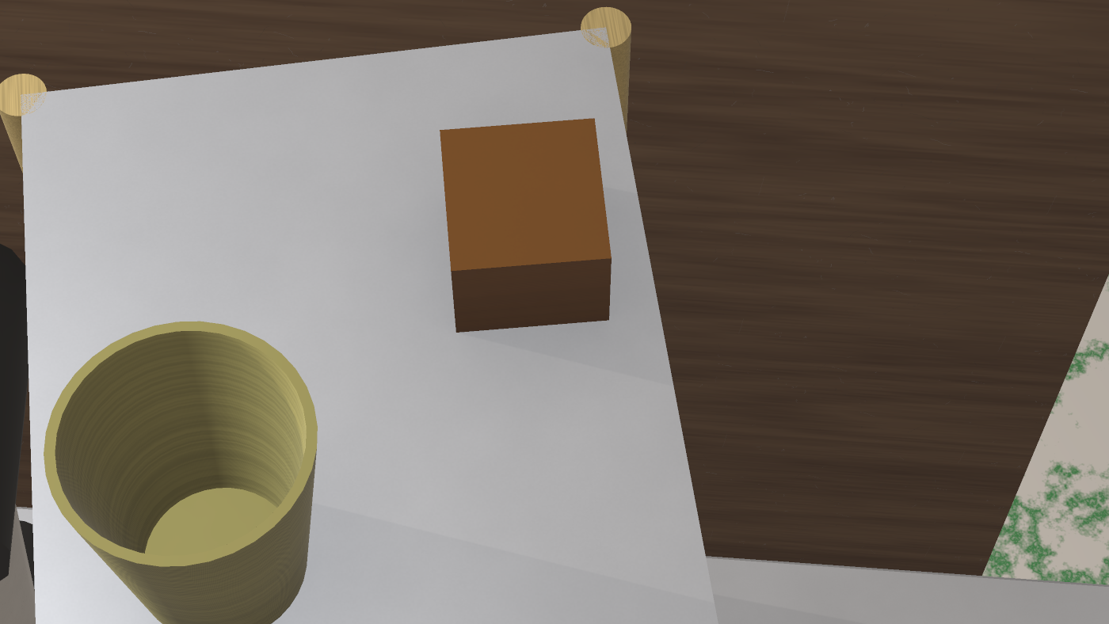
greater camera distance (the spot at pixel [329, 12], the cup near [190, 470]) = spot at pixel [329, 12]
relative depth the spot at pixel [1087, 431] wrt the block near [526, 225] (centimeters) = 158.9
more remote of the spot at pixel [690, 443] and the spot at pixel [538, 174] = spot at pixel [690, 443]
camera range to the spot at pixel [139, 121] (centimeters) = 74.4
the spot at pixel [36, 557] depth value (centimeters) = 66.7
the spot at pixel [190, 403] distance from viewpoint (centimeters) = 63.8
